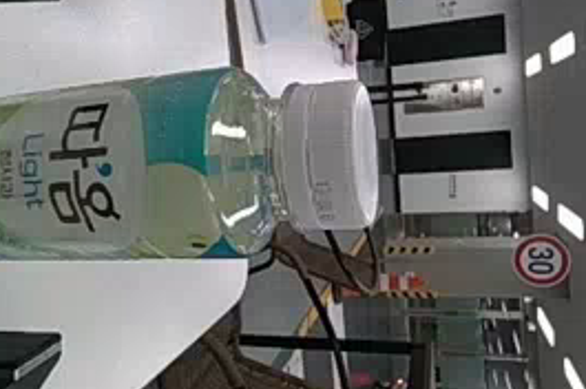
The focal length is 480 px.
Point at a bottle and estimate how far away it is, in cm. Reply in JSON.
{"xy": [155, 166], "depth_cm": 11.8}
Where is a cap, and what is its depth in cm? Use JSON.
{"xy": [328, 122], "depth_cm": 11.9}
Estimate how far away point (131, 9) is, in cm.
34.7
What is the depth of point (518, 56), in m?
8.572
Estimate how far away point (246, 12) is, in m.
0.833
